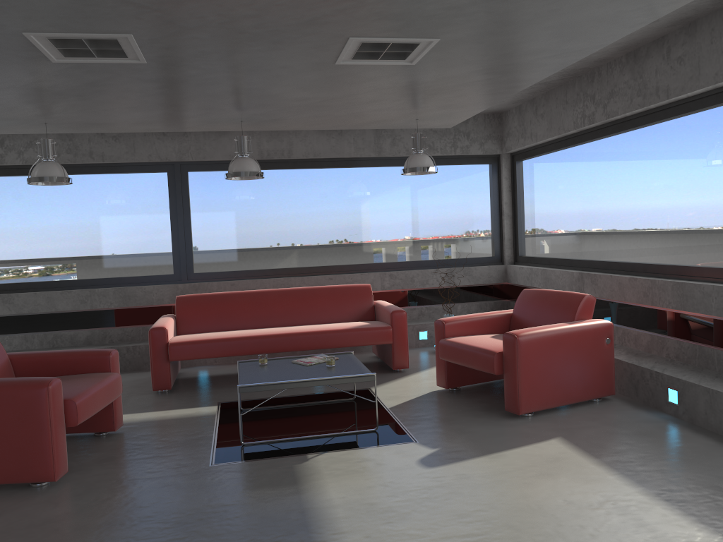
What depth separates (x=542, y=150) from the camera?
7565 millimetres

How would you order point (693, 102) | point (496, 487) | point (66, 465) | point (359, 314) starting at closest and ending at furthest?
1. point (496, 487)
2. point (66, 465)
3. point (693, 102)
4. point (359, 314)

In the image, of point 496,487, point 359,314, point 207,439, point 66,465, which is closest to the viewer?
point 496,487

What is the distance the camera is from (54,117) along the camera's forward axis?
18.4 feet

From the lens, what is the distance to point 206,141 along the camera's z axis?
25.1 feet

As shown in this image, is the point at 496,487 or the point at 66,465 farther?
the point at 66,465

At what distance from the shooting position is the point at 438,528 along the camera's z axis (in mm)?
3104

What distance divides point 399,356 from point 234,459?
2.67 meters

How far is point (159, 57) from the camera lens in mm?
3935

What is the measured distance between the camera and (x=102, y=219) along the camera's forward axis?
299 inches

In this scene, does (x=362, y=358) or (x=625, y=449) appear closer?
(x=625, y=449)

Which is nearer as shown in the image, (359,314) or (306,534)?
(306,534)

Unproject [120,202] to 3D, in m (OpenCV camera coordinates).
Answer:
(-2.94, -0.84, 7.62)

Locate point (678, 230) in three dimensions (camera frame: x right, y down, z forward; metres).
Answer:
(2.73, -0.35, 5.39)

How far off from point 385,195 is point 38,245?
4305 mm

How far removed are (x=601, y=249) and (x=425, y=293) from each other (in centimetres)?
245

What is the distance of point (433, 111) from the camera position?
6155 mm

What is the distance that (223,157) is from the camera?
7688 millimetres

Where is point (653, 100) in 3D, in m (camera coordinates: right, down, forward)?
(2.48, -1.45, 5.33)

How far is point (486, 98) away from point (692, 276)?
2.31m

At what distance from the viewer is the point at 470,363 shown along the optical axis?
202 inches

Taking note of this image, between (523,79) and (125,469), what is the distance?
4097 mm

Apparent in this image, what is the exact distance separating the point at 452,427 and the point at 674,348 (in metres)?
2.08
